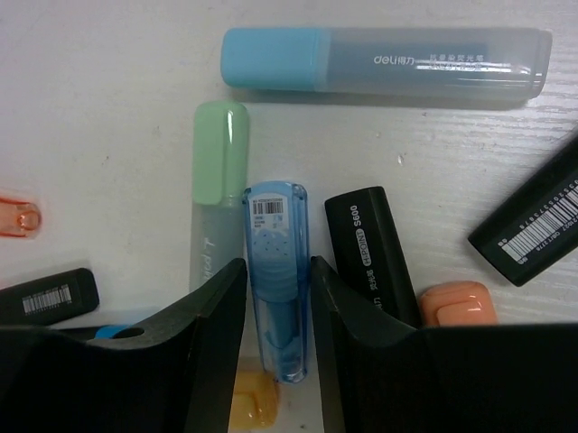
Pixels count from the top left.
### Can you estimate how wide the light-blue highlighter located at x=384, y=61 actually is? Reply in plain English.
Around 2.4 cm, I'd say.

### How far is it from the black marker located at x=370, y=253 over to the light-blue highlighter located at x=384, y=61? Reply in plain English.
My estimate is 6.9 cm.

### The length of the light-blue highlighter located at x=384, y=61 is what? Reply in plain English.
It comes to about 11.6 cm.

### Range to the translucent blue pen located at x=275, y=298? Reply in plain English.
I'd say 14.0 cm.

